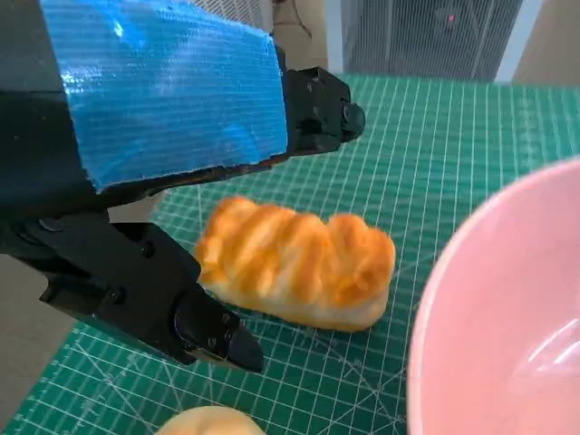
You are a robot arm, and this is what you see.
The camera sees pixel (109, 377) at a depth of 7.8 in.
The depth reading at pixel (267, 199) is 10.4 in.
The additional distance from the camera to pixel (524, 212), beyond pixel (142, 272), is 1.9 in.
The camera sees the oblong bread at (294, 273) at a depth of 7.2 in.
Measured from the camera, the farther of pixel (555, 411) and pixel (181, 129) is pixel (555, 411).
